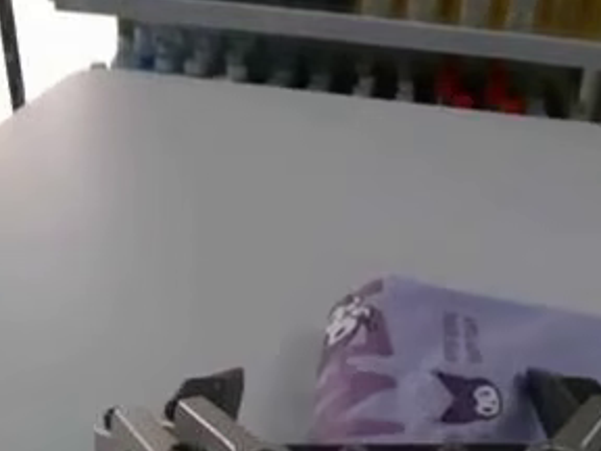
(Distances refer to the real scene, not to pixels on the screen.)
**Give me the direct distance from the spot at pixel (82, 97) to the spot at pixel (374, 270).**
26.8 cm

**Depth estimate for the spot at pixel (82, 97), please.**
49.2 cm

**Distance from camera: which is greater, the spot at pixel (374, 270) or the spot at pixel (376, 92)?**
the spot at pixel (376, 92)

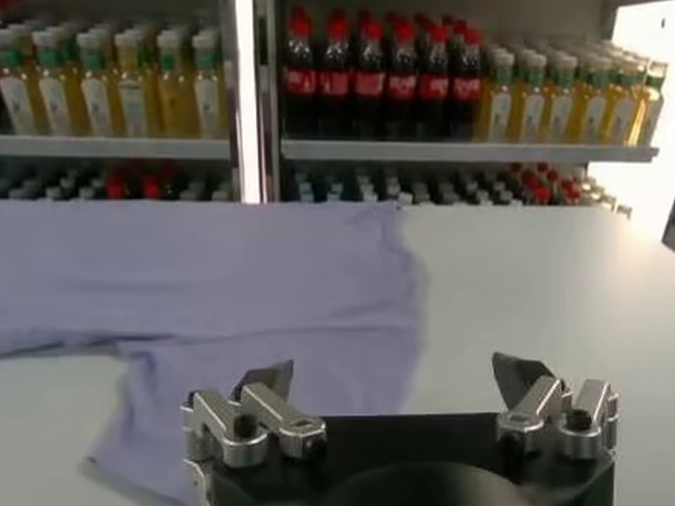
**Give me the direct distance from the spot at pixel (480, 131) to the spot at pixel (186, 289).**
87.8 cm

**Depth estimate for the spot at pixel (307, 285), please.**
44.2 cm

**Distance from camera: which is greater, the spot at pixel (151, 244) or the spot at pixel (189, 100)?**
the spot at pixel (189, 100)

